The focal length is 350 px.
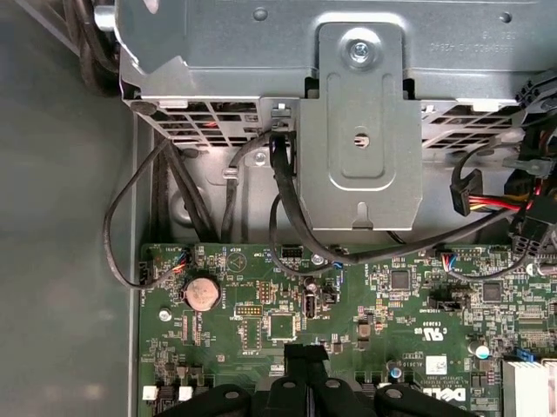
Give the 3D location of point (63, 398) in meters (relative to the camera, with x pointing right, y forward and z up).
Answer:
(-0.090, 0.142, -0.078)

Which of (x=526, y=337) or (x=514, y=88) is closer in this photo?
(x=514, y=88)

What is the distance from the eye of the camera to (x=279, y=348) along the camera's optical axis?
0.212 meters

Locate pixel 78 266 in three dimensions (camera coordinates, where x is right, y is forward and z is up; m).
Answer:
(-0.089, 0.153, -0.024)

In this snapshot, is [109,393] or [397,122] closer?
[397,122]

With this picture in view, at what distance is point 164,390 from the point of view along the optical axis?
200 millimetres

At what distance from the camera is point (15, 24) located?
0.377 feet

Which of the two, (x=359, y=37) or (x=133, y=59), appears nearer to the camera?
(x=133, y=59)

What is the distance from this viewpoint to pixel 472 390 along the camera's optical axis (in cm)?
21.2

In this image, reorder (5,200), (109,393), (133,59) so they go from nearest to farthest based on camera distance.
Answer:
(133,59)
(5,200)
(109,393)

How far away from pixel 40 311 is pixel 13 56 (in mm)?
90

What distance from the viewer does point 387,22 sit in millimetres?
138

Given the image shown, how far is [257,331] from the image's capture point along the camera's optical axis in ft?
0.698

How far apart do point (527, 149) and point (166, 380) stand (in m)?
0.234

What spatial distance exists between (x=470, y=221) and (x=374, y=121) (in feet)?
0.451

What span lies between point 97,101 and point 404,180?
0.486 ft

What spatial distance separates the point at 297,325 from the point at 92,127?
158 mm

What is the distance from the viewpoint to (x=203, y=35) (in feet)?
0.450

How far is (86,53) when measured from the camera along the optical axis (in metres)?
0.137

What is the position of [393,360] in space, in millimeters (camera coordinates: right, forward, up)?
(71, 212, -92)

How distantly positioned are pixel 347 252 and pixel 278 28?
132 millimetres

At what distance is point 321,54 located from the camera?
0.449 feet

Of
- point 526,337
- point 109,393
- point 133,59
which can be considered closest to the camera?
point 133,59
